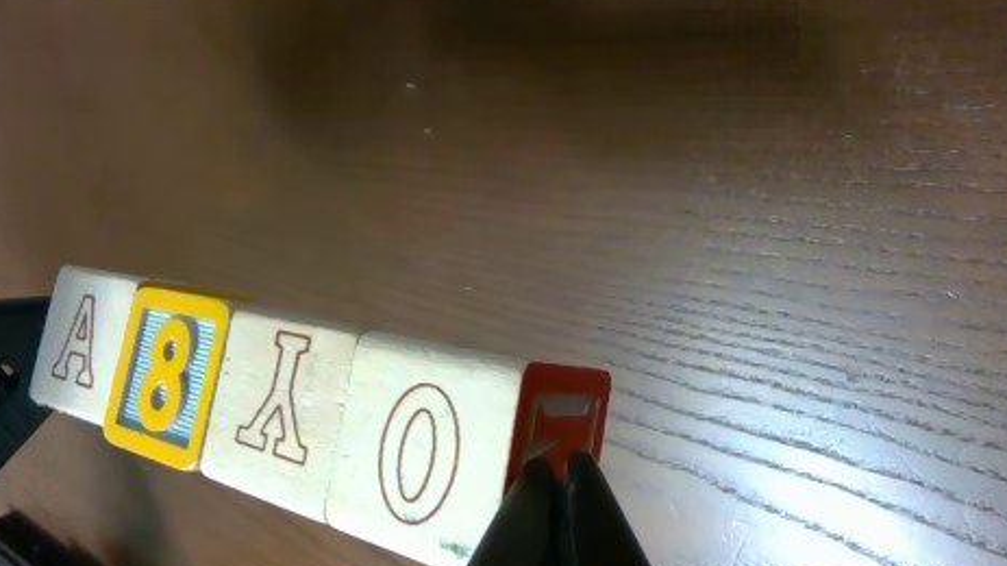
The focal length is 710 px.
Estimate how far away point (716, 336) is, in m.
0.20
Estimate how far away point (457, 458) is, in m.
0.10
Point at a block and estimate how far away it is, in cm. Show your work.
Position in the image: (288, 362)
Opposite edges: (262, 497), (295, 317)
Size in the image = sqrt((295 - 262)^2 + (497 - 317)^2) = 183 px
True size ≈ 3.0 cm
Depth = focal length * true size / size in the image = 710 * 3.0 / 183 = 11.6 cm
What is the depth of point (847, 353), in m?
0.18
